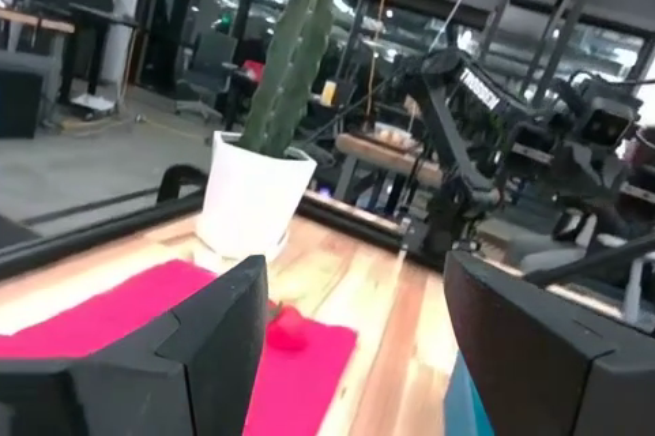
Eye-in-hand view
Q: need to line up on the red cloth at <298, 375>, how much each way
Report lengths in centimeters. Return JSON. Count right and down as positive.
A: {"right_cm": -2.4, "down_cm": 22.8}
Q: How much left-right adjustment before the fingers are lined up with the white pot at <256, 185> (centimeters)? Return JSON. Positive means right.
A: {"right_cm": -8.2}
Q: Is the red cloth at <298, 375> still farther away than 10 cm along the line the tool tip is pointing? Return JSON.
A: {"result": true}
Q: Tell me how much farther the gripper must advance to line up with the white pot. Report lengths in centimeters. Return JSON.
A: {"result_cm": 41.6}
